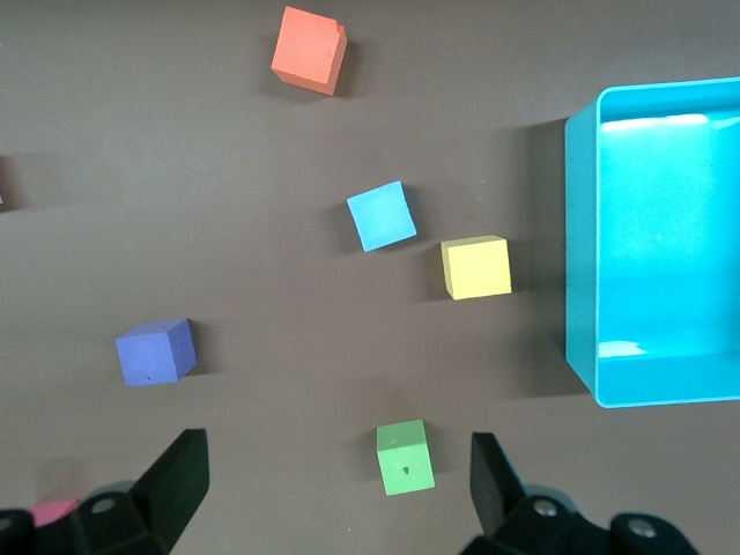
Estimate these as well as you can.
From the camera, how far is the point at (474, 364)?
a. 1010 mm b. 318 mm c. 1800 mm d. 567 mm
d.
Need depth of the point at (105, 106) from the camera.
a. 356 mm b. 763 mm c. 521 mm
c.
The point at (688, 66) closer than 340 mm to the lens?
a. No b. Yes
a.
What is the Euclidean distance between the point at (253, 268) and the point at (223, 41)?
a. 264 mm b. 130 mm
a.
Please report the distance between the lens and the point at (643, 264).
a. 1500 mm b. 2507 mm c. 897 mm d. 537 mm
d.
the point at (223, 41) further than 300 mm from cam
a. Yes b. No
a.
